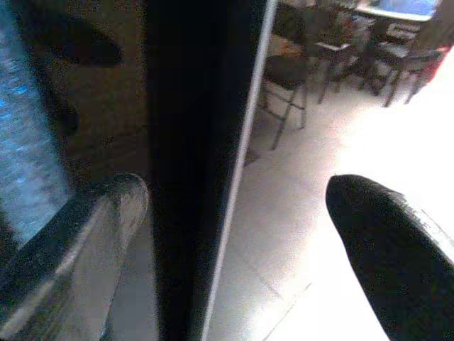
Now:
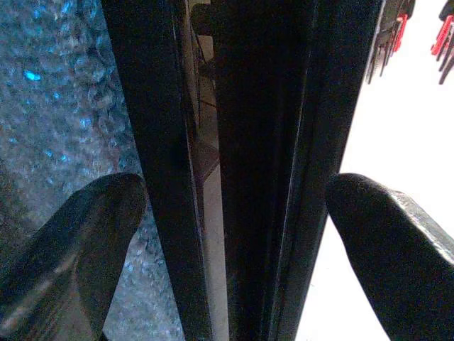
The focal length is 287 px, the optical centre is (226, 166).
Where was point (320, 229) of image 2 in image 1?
[200, 227]
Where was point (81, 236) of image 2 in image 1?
on the gripper
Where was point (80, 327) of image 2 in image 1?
on the gripper
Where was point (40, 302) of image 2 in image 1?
on the gripper
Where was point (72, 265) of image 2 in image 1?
on the gripper
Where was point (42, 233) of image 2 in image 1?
on the gripper
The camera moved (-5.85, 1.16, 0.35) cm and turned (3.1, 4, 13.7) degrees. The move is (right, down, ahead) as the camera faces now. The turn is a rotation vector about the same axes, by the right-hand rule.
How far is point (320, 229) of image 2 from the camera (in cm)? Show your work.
Same point in image 1: (200, 227)
Lens distortion: small
Without the rotation = (200, 227) rotated by (-3.1, -4, -13.7) degrees = (197, 251)
Shift in x = 197 - 320 = -123 px
Pixels from centre = 197 - 226 = -29 px
Depth = (focal length · move right - pixels from centre · move ahead) / shift = (287 · (-5.85) - (-29) · 0.35) / (-123) = (-1678.95 - (-10.15)) / (-123) = -1668.8 / (-123) = 13.6 cm
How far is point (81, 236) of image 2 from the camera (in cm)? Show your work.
Same point in image 1: it moves with the camera, so can't triangulate
Estimated depth ≈ 6.1 cm
